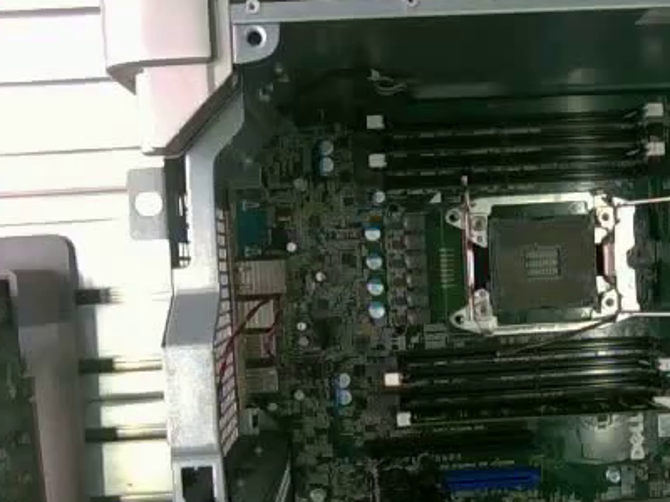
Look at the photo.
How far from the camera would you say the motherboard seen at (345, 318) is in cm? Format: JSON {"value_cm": 35.8}
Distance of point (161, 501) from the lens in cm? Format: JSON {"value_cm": 37.8}
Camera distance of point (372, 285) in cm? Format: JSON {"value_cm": 35.0}
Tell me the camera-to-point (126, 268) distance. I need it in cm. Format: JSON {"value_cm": 38.3}
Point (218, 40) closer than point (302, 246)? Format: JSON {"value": true}
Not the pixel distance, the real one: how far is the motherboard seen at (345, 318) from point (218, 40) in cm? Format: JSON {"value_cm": 18.1}
